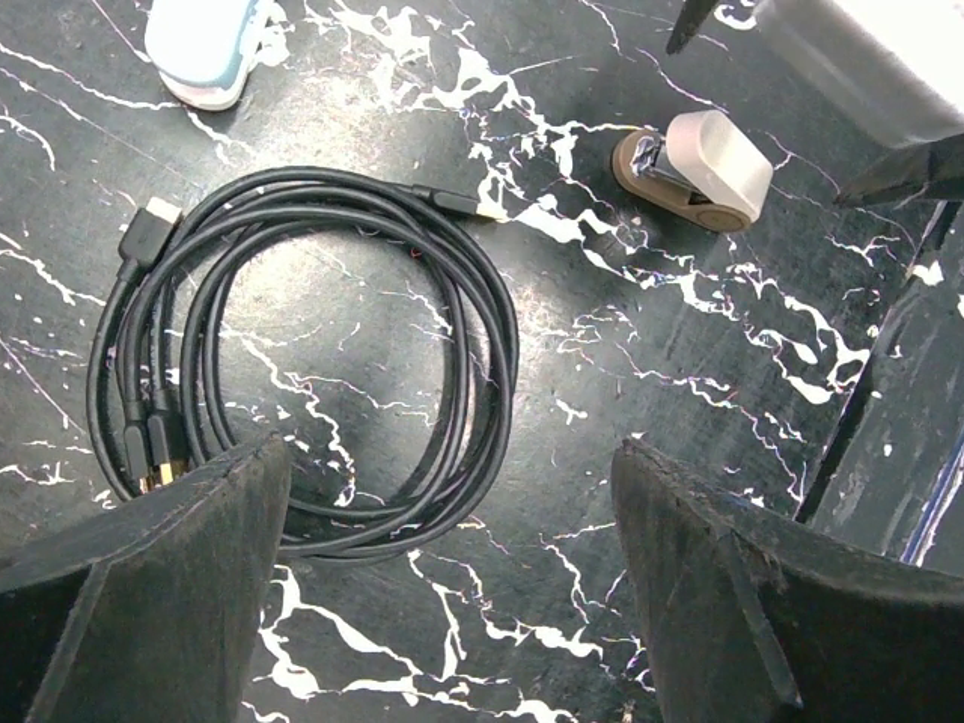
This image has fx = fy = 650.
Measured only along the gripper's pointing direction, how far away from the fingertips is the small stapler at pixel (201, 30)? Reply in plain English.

Around 0.141 m to go.

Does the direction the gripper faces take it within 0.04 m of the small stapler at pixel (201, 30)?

no

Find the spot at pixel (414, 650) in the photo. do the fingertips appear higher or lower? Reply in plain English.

The fingertips are higher in the photo.

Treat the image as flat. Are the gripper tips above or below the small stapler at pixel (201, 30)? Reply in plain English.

In the image, the gripper tips are below the small stapler at pixel (201, 30).

